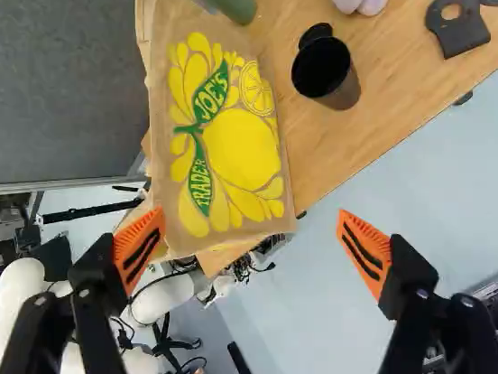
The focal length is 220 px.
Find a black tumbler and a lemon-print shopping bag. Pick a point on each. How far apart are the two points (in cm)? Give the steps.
Black tumbler: at (325, 77), depth ≈ 41.2 cm
Lemon-print shopping bag: at (218, 170), depth ≈ 41.2 cm
Offset across the image ≈ 27.1 cm
Depth offset = 41.2 - 41.2 = 0.0 cm
Straight-line distance = √(offset across the image² + depth offset²) = √(27.1² + 0.0²) = 27.1 cm
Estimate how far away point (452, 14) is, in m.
0.346
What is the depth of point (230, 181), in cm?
42.1
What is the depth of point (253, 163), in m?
0.464
